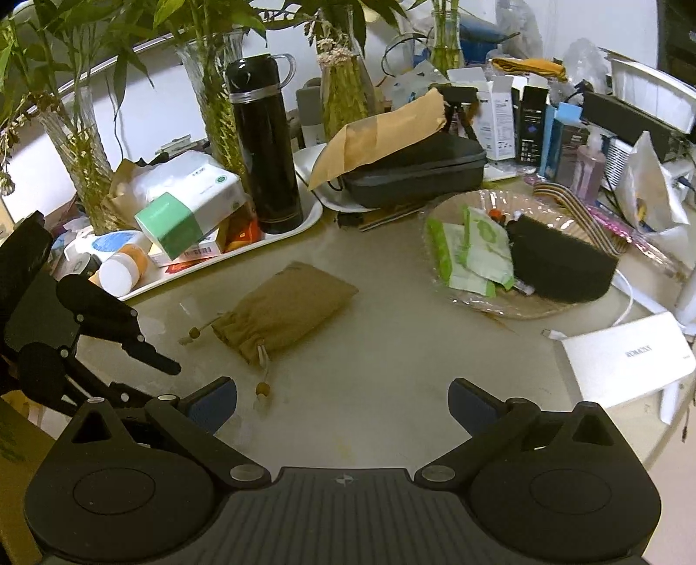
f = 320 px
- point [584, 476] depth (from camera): 4.5 cm.
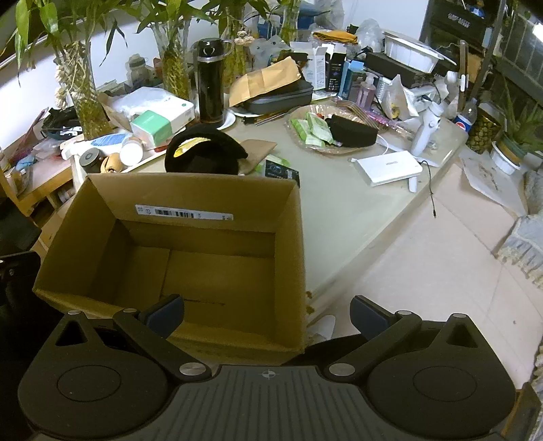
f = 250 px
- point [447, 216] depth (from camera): 111.7 cm.
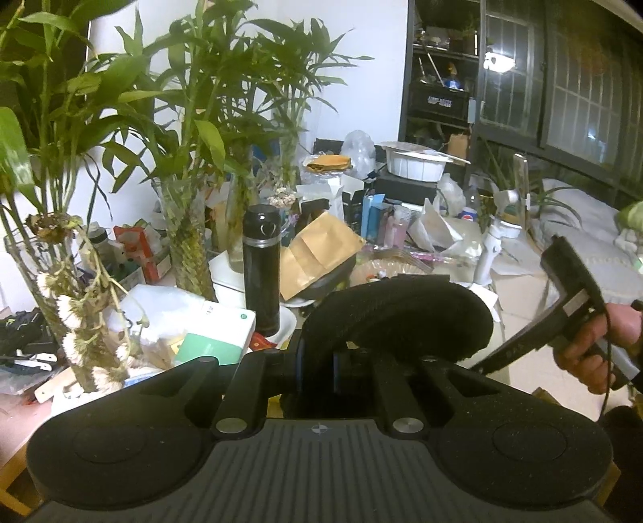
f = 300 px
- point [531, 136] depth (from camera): 167.3 cm.
